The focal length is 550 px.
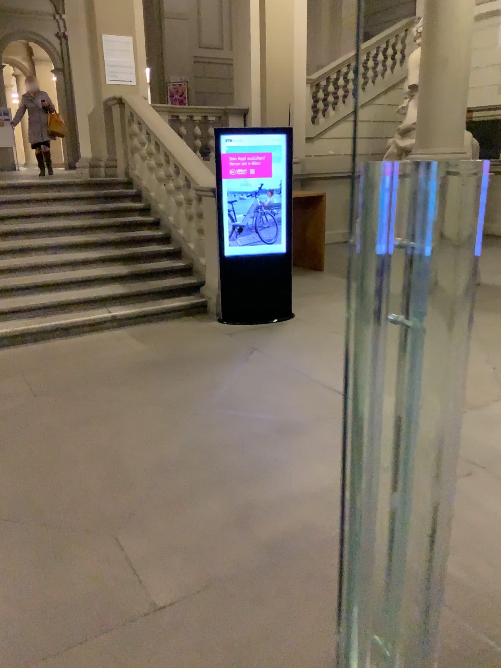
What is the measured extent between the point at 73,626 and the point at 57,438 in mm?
1466

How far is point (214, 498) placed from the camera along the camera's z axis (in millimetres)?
2633

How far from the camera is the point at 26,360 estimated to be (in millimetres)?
4551

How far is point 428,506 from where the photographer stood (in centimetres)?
89

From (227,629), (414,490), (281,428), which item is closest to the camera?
(414,490)

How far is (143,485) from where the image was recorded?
9.00ft

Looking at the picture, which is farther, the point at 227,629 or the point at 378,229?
the point at 227,629

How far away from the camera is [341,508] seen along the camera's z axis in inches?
97.6

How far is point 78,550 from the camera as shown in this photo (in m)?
2.29

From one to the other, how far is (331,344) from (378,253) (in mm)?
3761

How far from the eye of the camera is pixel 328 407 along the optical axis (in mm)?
3570

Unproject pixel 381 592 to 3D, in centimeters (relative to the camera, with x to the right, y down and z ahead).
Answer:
(48, 97, 201)

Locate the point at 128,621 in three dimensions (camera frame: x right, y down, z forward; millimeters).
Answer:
(-424, 1028, 1933)

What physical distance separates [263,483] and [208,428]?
676mm

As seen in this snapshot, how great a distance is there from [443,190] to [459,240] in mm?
73

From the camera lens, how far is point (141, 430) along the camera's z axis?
3.30 metres

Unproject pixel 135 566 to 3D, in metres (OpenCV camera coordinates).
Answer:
(-0.45, 0.95, 2.19)

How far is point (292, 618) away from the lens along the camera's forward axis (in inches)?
75.9

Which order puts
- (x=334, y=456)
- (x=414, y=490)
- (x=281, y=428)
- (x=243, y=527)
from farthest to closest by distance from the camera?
1. (x=281, y=428)
2. (x=334, y=456)
3. (x=243, y=527)
4. (x=414, y=490)

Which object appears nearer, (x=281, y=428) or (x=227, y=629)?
(x=227, y=629)

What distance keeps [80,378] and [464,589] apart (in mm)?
2977

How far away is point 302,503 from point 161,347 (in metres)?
2.49
